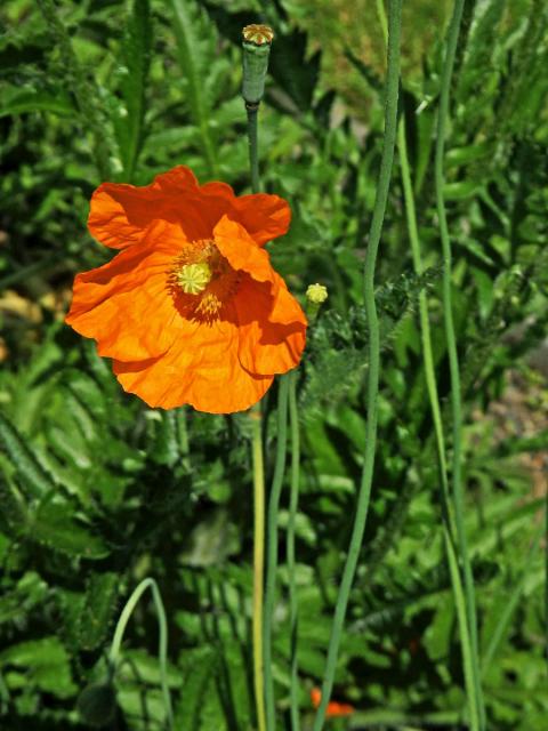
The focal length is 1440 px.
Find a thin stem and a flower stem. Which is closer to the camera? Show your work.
Thin stem: pixel (510, 604), depth ≈ 47.9 cm
Flower stem: pixel (273, 546), depth ≈ 39.6 cm
Comparison: 39.6 < 47.9
Closer to the camera: flower stem
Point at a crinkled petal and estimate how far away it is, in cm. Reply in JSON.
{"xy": [179, 209], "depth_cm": 39.8}
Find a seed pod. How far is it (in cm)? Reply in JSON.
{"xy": [255, 62], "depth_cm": 34.7}
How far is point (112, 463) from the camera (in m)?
0.53
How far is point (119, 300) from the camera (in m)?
0.41
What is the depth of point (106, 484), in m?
0.52
